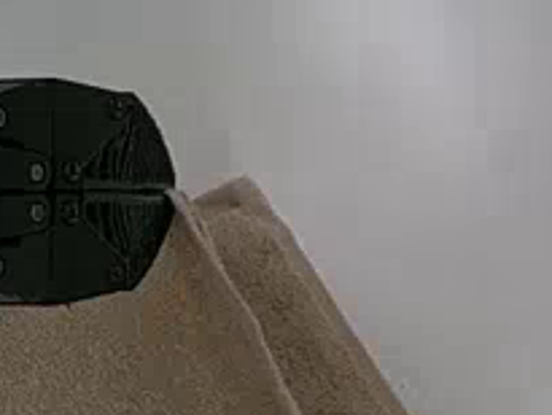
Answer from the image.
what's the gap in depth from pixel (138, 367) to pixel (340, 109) around 6.7 cm
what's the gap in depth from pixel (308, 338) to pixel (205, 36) around 7.0 cm
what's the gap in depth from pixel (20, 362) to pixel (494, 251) around 3.9 cm
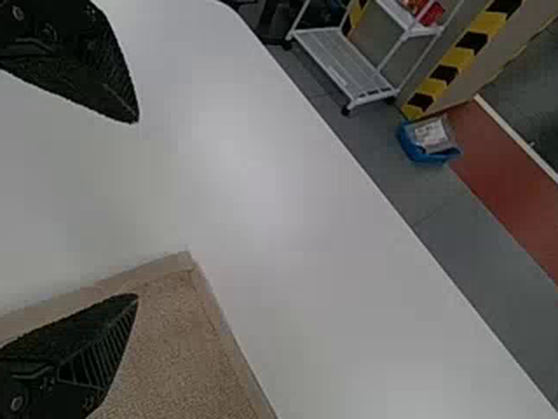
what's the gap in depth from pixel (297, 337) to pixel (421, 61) around 160.5 cm
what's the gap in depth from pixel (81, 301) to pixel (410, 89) around 175.8 cm
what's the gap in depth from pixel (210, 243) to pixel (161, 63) around 9.5 cm
